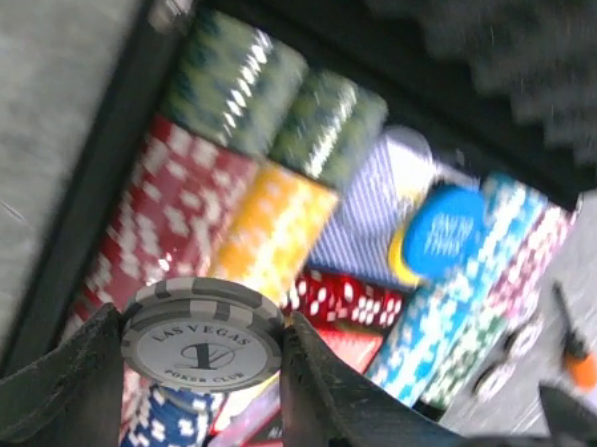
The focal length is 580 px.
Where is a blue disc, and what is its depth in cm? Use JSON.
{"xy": [443, 236], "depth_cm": 27.4}
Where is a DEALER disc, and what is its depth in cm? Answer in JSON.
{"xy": [200, 345], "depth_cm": 13.5}
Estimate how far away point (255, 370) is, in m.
0.141
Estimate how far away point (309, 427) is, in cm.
9.0
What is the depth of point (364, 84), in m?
0.201
